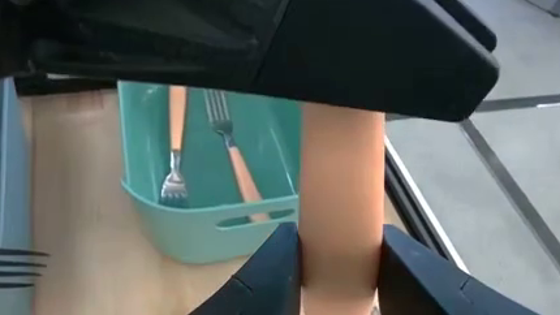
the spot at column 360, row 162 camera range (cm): 8.3
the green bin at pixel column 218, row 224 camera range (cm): 31.4
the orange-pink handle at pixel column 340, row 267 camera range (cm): 9.2
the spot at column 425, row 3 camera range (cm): 6.1
